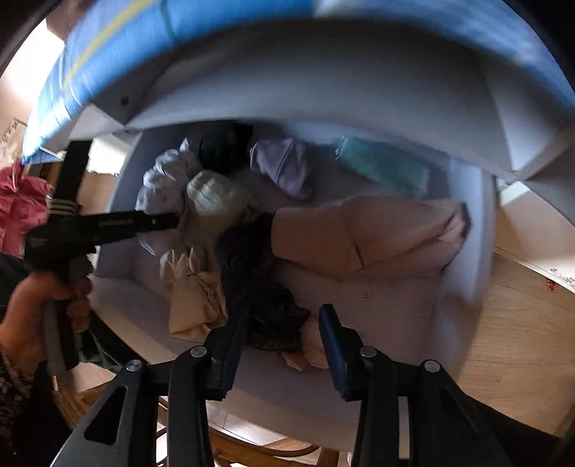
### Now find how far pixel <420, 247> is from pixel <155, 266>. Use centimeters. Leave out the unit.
37.5

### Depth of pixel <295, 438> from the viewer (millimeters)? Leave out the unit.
117

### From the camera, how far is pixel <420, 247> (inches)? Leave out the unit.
8.2

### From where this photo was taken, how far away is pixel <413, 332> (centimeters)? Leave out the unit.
22.6

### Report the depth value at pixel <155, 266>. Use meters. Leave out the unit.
0.316

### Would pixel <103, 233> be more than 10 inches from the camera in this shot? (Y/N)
N

